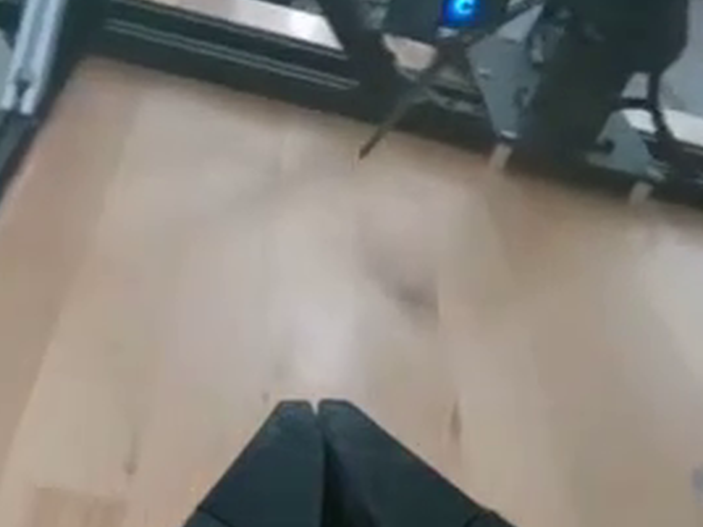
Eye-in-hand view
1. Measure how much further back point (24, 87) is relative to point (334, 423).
39.3 centimeters
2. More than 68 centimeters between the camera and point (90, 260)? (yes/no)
no
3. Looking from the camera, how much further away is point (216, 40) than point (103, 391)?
27.6 centimeters
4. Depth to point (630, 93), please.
65.3 centimeters
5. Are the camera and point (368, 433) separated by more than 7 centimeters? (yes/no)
yes
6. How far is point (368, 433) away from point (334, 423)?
0.5 centimeters
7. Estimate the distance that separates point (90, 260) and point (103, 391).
8.7 centimeters
